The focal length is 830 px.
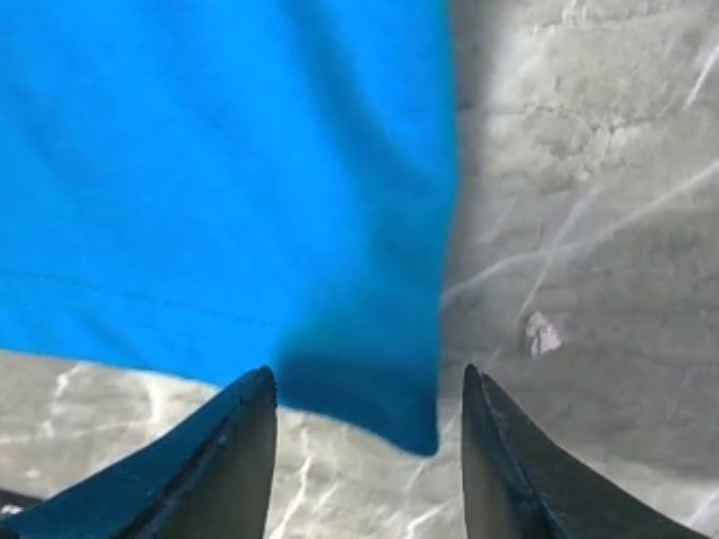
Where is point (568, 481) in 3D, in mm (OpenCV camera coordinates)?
(24, 24, 93)

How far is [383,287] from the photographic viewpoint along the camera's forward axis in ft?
0.477

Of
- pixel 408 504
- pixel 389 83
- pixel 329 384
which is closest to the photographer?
pixel 389 83

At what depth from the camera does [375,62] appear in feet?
0.430

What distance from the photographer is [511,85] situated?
13.2 cm

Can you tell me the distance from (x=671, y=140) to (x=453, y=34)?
1.51 inches

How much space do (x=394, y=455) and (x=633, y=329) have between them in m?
0.058

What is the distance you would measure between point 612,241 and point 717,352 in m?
0.028

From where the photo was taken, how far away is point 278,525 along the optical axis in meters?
0.192

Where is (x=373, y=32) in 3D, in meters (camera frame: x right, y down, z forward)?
(0.002, -0.037, 0.129)

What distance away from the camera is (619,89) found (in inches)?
5.03

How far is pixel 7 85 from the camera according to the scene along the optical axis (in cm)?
15.0

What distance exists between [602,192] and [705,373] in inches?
1.55

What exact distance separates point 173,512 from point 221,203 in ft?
0.240

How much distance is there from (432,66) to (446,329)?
51 mm

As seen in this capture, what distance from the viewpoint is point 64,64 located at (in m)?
0.145

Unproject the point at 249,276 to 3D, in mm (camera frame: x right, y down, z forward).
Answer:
(-20, 1, 154)

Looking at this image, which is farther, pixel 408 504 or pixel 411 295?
pixel 408 504

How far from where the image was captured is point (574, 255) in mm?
142

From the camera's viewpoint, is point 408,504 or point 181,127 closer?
point 181,127

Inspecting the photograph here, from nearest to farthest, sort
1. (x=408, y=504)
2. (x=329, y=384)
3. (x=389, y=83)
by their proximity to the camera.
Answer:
(x=389, y=83) < (x=329, y=384) < (x=408, y=504)

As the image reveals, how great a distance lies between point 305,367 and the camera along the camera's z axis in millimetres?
158

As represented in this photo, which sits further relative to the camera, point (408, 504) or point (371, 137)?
point (408, 504)
